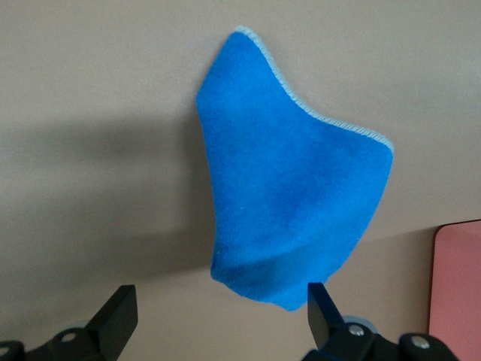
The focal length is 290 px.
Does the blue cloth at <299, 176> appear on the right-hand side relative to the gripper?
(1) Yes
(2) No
1
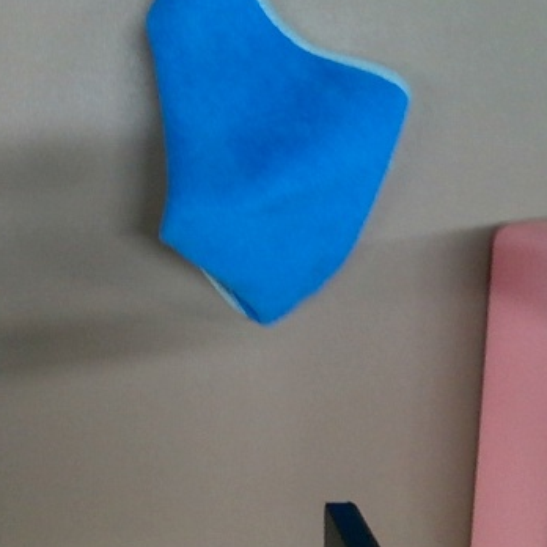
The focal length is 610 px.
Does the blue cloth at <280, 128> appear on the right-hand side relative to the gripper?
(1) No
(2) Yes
2
